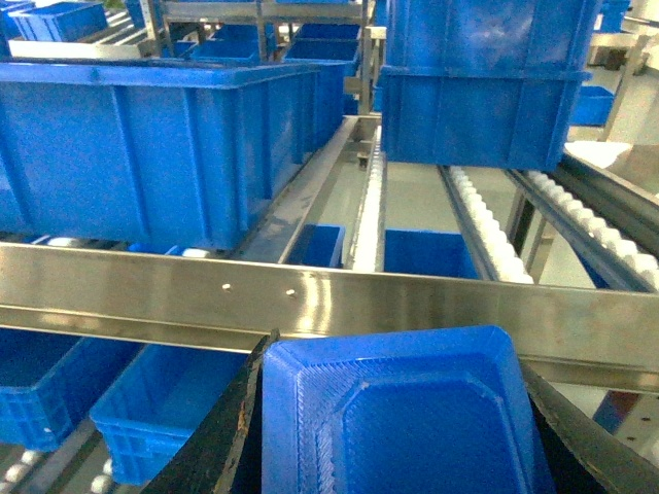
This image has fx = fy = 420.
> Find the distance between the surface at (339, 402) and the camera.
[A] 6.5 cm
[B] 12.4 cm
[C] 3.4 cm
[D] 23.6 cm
A
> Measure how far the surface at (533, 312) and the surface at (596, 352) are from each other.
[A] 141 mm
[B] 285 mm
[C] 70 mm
C
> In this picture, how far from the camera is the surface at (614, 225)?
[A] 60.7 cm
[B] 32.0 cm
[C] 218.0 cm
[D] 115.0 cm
A
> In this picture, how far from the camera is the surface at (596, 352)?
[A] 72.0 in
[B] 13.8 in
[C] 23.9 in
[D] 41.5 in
B
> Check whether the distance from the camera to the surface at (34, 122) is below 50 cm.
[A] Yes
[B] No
A
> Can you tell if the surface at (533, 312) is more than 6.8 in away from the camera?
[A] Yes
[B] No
A
